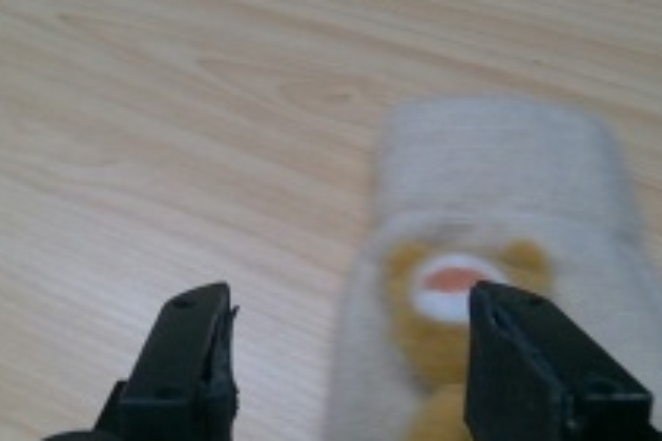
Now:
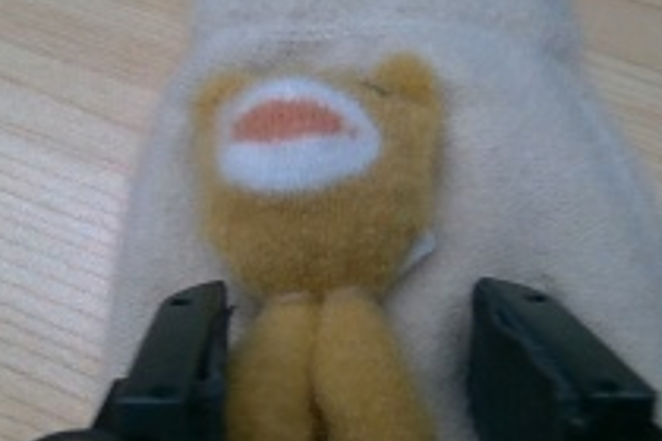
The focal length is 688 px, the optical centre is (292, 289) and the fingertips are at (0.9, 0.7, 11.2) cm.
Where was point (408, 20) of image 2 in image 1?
[525, 214]
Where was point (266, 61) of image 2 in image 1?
[431, 236]
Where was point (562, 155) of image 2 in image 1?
[628, 307]
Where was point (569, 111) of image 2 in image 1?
[633, 278]
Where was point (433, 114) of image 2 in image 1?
[544, 280]
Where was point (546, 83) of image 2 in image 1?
[617, 258]
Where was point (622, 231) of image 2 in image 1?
out of view
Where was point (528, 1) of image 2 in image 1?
[604, 202]
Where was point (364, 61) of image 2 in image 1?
[497, 241]
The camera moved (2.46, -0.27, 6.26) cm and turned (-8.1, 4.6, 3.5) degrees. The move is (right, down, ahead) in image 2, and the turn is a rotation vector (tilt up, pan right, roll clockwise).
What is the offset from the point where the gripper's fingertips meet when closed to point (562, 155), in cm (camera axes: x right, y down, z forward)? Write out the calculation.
Same point in image 1: (628, 307)
Lens distortion: small
Corrected for the turn = (628, 307) rotated by (8.1, -4.6, -3.5) degrees = (562, 192)
Disparity in y = 192 - 155 = 37 px
Pixels from centre = 192 - 289 = -97 px
Depth = (focal length · move down - pixels from centre · move ahead) / disparity = (688 · (-0.27) - (-97) · 6.26) / 37 = (-185.76 - (-607.22)) / 37 = 421.46 / 37 = 11.4 cm
Right of the camera = (x - centre x) · depth / focal length = (562 - 292) · 11.4 / 688 = 4.5 cm
Down from the camera = (y - centre y) · depth / focal length = (155 - 289) · 11.4 / 688 = -2.2 cm
Offset = (right, down, depth) - fingertips = (4.5, -2.2, 11.4) - (0.9, 0.7, 11.2) = (3.6, -2.9, 0.2) cm
Between the fingers? no
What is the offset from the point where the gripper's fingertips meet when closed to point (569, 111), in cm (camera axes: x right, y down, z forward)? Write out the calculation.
Same point in image 1: (633, 278)
Lens distortion: small
Corrected for the turn = (633, 278) rotated by (8.1, -4.6, -3.5) degrees = (567, 163)
Disparity in y = 163 - 111 = 52 px
Pixels from centre = 163 - 289 = -126 px
Depth = (focal length · move down - pixels from centre · move ahead) / disparity = (688 · (-0.27) - (-126) · 6.26) / 52 = (-185.76 - (-788.76)) / 52 = 603 / 52 = 11.6 cm
Right of the camera = (x - centre x) · depth / focal length = (569 - 292) · 11.6 / 688 = 4.7 cm
Down from the camera = (y - centre y) · depth / focal length = (111 - 289) · 11.6 / 688 = -3.0 cm
Offset = (right, down, depth) - fingertips = (4.7, -3.0, 11.6) - (0.9, 0.7, 11.2) = (3.8, -3.7, 0.4) cm
Between the fingers? no
